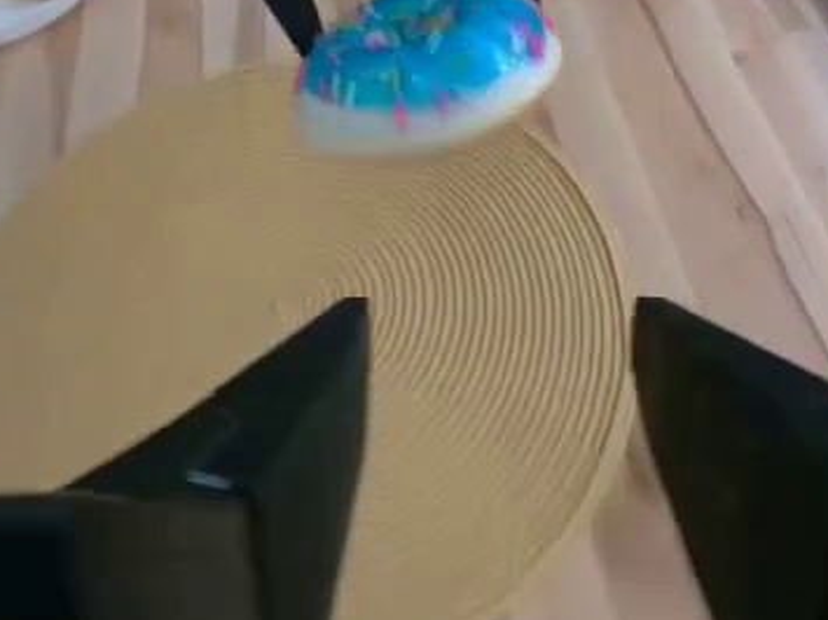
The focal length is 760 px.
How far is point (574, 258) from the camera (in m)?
0.42
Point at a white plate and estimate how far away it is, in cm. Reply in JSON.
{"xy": [10, 17], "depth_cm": 53.0}
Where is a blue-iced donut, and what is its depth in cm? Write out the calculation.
Pixel: (436, 62)
Endpoints: (299, 78), (560, 54)
Size in pixels = √((560 - 299)² + (78 - 54)²) = 262 px
Physical size ≈ 4.4 cm
Distance from the camera = focal length · physical size / size in pixels = 760 · 4.4 / 262 = 12.8 cm
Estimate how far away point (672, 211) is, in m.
0.44
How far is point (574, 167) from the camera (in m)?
0.46
